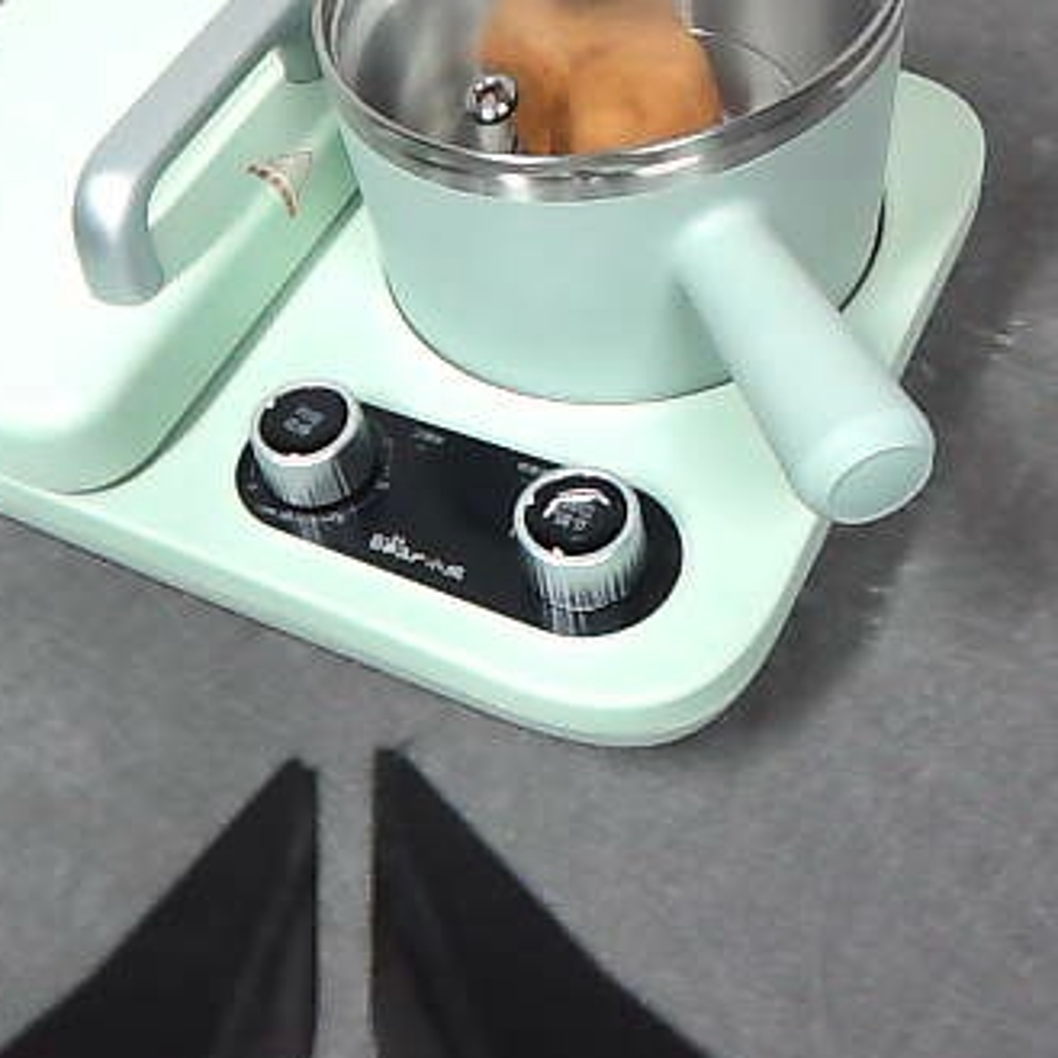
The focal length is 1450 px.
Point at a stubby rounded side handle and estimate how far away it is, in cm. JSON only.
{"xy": [850, 445], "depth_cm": 31.2}
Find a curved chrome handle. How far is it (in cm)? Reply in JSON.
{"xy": [265, 20], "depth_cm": 44.8}
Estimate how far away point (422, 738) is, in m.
0.425
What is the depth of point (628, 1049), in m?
0.077
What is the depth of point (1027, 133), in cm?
52.1
